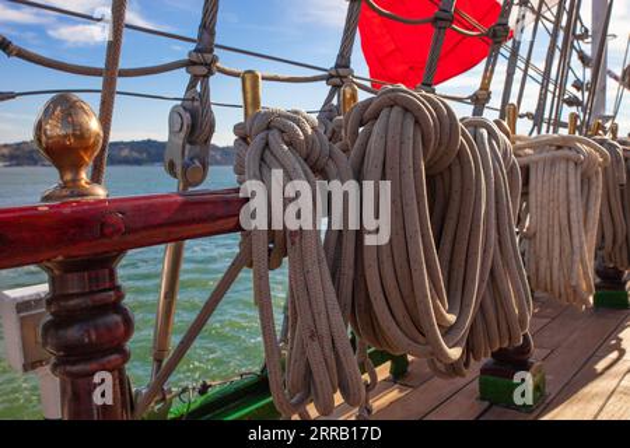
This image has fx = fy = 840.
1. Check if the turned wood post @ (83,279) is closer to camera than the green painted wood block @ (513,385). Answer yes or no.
Yes.
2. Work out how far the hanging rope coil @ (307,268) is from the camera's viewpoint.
1.63 m.
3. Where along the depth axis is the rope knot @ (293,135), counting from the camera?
1.66 m.
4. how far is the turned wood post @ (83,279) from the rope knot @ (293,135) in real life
0.50 m.
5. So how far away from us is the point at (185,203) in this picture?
1.51 m.
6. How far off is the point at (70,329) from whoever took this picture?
1.43 m.
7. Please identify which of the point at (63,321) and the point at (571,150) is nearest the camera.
The point at (63,321).
